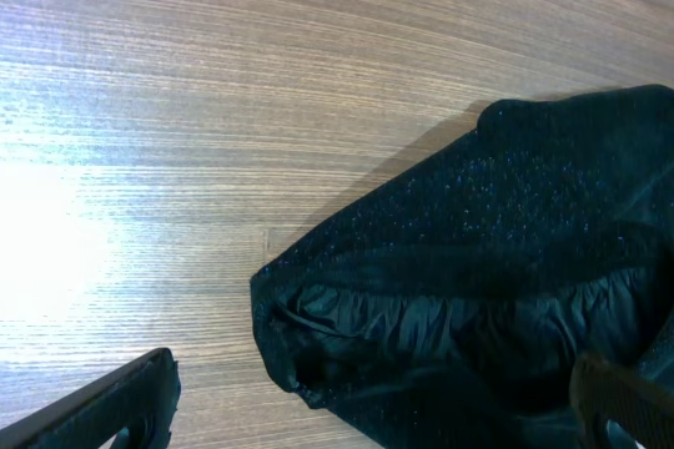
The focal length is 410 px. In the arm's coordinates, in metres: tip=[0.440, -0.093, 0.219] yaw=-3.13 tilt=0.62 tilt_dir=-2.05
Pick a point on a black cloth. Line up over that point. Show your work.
Black cloth: at (506, 263)
Spot straight below the gripper: (284, 295)
Offset right in the picture ~ 0.171 m
Offset up in the picture ~ 0.023 m
Picture right, in the arm's axes = (cos(yaw), sin(yaw)) = (cos(-3.13), sin(-3.13)) = (-1.000, -0.012)
Picture up, in the arm's axes = (-sin(yaw), cos(yaw)) = (0.012, -1.000)
Move = offset right * picture right + offset up * picture up = 0.171 * (-1.000, -0.012) + 0.023 * (0.012, -1.000) = (-0.171, -0.025) m
New position = tip + move = (0.440, -0.093) + (-0.171, -0.025) = (0.269, -0.118) m
Distance to move = sqrt((-0.171)**2 + (-0.025)**2) = 0.173 m
Lined up before moving (within 0.02 m)? 0.173 >= 0.02, so no
